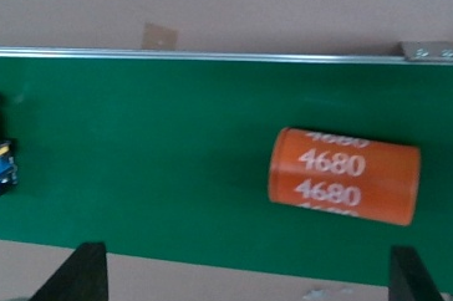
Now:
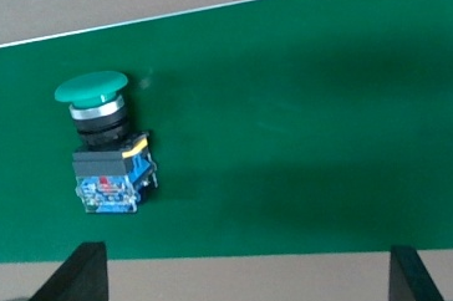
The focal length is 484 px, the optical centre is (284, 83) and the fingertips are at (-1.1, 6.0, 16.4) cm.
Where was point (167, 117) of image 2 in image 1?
[29, 131]
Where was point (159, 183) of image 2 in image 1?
[18, 181]
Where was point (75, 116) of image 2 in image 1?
out of view
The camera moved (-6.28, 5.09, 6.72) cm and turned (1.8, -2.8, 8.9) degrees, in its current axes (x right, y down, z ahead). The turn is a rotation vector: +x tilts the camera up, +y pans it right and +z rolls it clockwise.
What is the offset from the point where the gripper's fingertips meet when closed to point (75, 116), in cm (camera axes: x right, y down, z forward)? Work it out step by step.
In image 1: out of view, so can't triangulate
Estimated depth ≈ 26.3 cm
Right of the camera = (x − centre x) × depth ÷ focal length = (75 − 284) × 26.3 ÷ 484 = -11.4 cm
Down from the camera = (y − centre y) × depth ÷ focal length = (116 − 83) × 26.3 ÷ 484 = 1.8 cm
Offset = (right, down, depth) − fingertips = (-11.4, 1.8, 26.3) − (-1.1, 6.0, 16.4) = (-10.3, -4.2, 9.9) cm
Between the fingers? no
